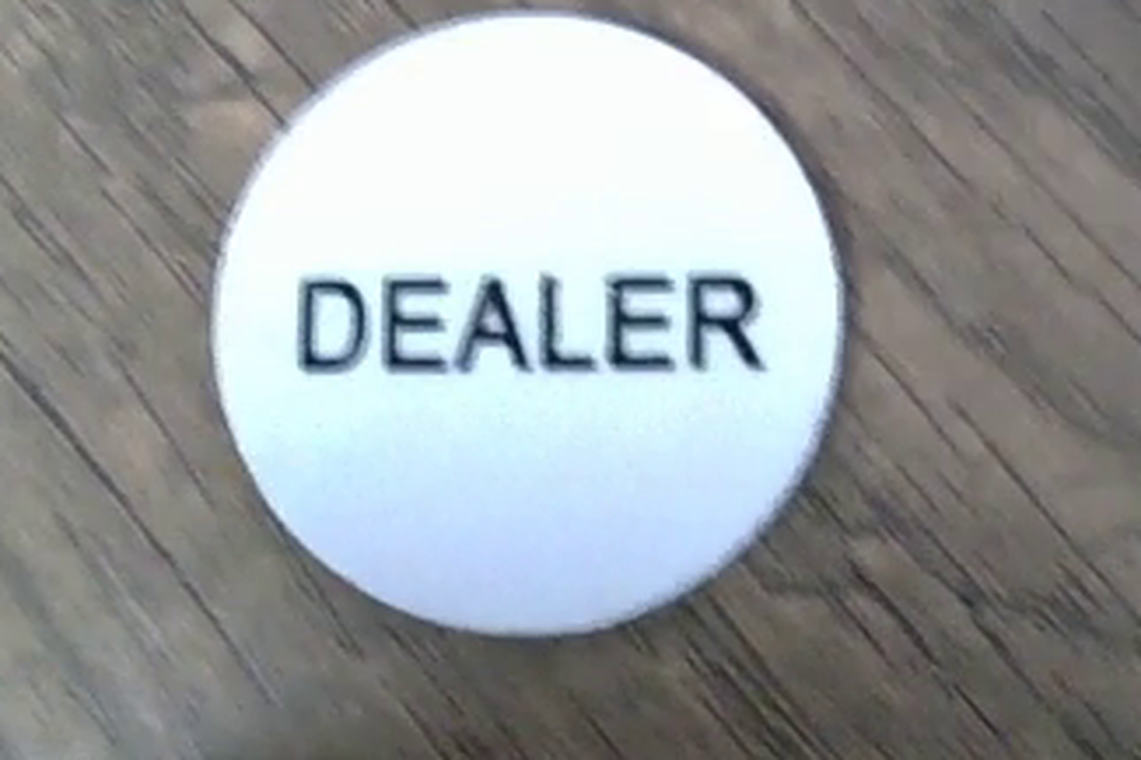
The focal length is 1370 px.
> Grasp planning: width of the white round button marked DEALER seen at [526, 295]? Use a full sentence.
To fit around the white round button marked DEALER seen at [526, 295], the fingers should spread 4.7cm.
